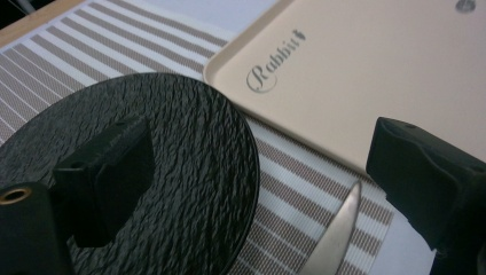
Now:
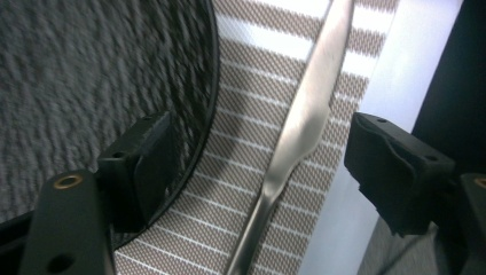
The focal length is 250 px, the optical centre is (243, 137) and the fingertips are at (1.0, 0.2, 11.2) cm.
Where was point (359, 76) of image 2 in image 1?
[359, 269]
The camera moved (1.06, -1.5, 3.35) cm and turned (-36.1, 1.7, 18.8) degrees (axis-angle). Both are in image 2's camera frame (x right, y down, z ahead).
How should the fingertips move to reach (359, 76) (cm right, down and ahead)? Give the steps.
In image 1: (359, 269)
Lens distortion: small, but the point shifts too little to triangulate reliably
Estimated depth ≈ 12.7 cm
Right of the camera = (x - centre x) · depth / focal length = (359 - 243) · 12.7 / 250 = 5.9 cm
Down from the camera = (y - centre y) · depth / focal length = (76 - 137) · 12.7 / 250 = -3.1 cm
Offset = (right, down, depth) - fingertips = (5.9, -3.1, 12.7) - (1.0, 0.2, 11.2) = (4.9, -3.3, 1.5) cm
Between the fingers? no
